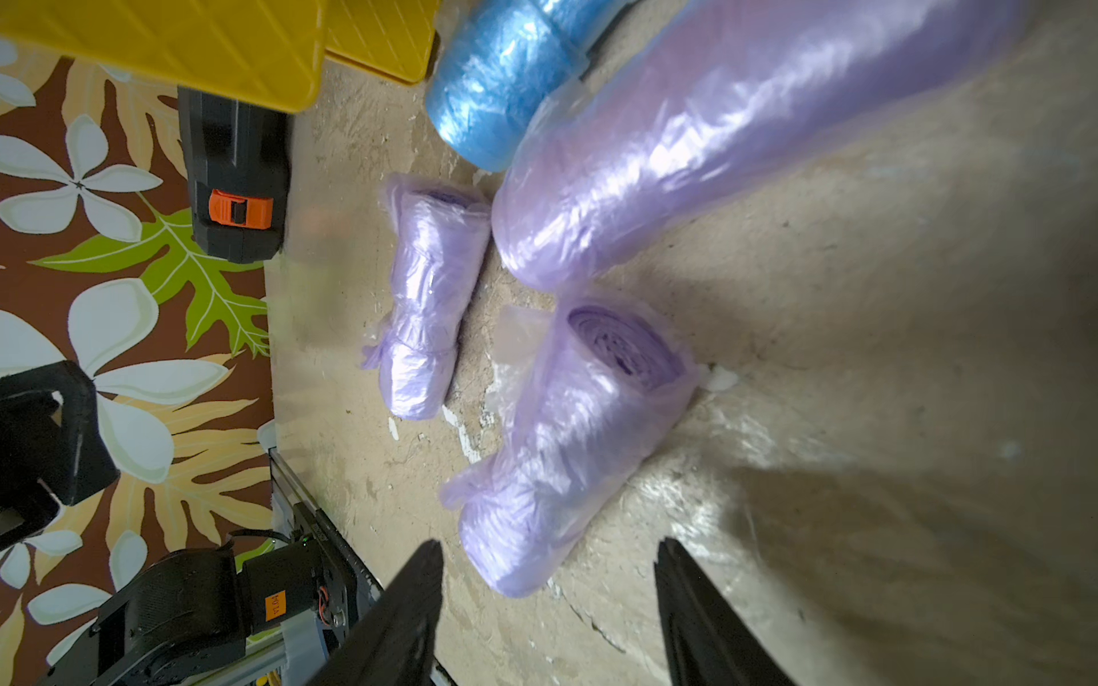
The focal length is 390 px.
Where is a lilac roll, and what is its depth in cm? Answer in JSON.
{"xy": [612, 379], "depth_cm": 8.9}
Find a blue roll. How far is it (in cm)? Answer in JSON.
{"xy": [520, 46], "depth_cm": 10.7}
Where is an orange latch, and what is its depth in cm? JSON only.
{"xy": [234, 210], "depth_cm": 40.5}
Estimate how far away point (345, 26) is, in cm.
16.2
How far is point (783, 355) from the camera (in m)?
0.092
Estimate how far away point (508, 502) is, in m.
0.120
